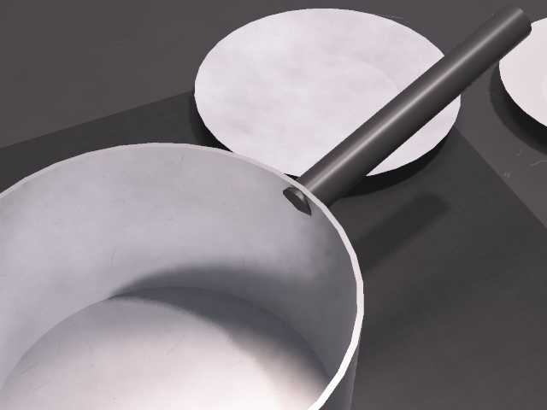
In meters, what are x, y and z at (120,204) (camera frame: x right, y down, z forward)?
(-0.083, 0.000, 0.560)

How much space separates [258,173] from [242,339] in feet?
0.360

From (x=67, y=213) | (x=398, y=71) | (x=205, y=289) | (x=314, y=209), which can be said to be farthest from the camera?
(x=398, y=71)

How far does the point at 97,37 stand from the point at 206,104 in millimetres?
136

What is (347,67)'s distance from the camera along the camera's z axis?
75.7cm

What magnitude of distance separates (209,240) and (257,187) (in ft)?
0.198

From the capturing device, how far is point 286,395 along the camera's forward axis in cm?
55.9

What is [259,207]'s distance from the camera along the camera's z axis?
546mm

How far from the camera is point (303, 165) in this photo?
26.43 inches

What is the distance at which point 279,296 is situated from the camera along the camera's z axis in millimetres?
583

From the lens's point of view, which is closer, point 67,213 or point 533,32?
point 67,213

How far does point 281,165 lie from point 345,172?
152 mm

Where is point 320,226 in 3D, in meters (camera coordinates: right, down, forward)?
(0.024, 0.011, 0.511)

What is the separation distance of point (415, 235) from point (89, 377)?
22.1 centimetres

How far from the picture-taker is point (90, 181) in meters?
0.542

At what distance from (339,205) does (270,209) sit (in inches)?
5.18

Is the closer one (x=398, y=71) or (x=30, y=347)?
(x=30, y=347)

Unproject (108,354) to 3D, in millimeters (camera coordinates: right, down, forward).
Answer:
(-93, 84, 579)

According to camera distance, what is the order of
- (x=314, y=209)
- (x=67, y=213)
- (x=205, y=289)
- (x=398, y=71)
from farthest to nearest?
(x=398, y=71)
(x=205, y=289)
(x=67, y=213)
(x=314, y=209)

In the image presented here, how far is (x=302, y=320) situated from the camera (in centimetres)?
57.6

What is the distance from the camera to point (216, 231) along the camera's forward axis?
1.883 ft

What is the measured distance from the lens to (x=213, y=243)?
58.2 centimetres

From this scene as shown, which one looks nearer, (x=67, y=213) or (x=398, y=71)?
(x=67, y=213)
